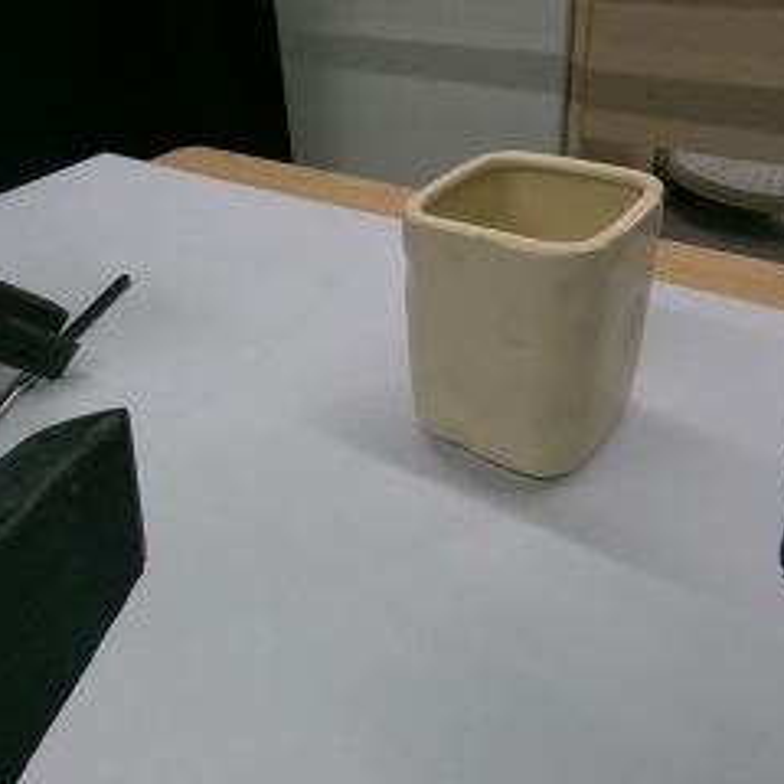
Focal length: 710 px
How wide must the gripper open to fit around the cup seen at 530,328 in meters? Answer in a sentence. It measures about 0.096 m.
